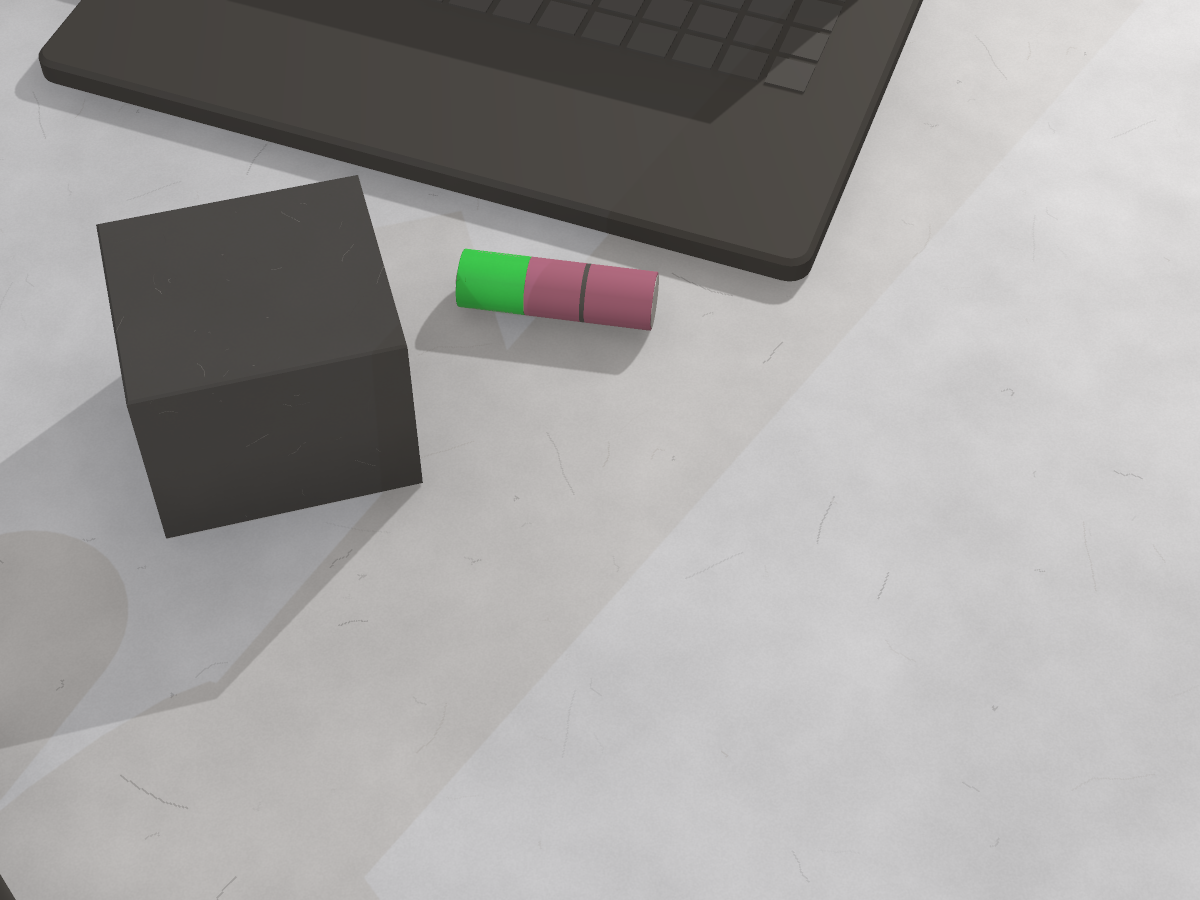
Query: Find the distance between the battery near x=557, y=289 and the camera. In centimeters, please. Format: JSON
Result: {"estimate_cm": 68.9}
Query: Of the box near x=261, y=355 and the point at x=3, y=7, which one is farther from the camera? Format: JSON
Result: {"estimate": "point at x=3, y=7"}
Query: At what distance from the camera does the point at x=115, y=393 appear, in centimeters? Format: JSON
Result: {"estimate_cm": 68.3}
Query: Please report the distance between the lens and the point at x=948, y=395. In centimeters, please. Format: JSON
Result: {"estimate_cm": 68.4}
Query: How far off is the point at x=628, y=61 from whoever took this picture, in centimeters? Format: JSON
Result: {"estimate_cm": 77.1}
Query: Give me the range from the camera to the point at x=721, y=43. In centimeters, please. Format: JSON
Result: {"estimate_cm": 77.6}
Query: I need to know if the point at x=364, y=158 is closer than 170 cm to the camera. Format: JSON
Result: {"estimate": true}
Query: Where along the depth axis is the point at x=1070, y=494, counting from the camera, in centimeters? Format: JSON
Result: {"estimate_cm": 65.8}
